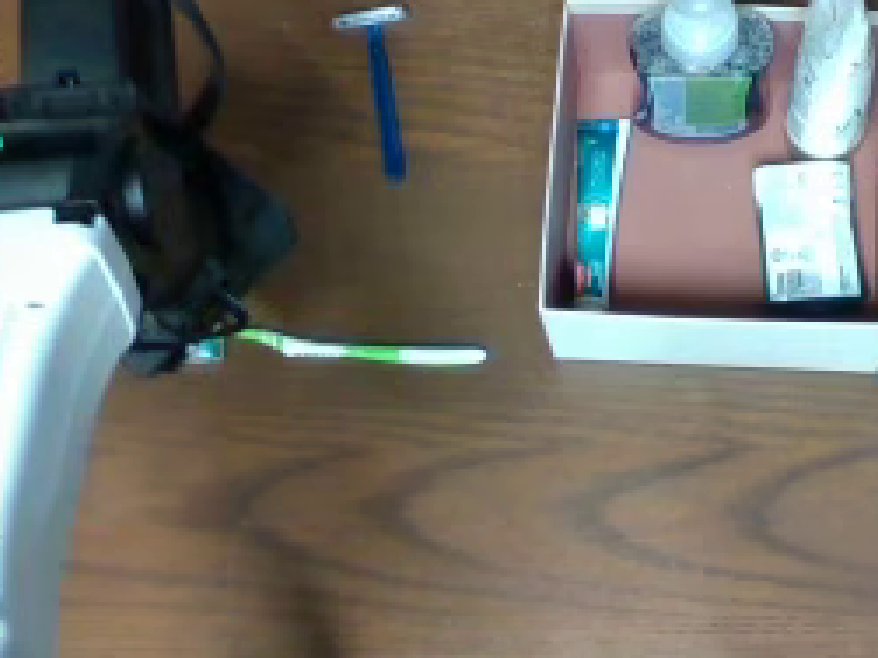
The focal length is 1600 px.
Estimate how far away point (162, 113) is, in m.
0.653
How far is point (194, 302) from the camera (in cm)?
73.2
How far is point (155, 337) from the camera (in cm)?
73.6
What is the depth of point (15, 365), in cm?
49.5
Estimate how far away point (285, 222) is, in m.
0.744
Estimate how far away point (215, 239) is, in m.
0.711
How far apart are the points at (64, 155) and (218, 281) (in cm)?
18.2
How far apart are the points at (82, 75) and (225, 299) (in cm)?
15.3
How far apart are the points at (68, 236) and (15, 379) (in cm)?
6.0
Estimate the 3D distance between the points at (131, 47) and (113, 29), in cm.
2.0
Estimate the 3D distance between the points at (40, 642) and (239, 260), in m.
0.297
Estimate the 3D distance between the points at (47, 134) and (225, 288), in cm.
18.2
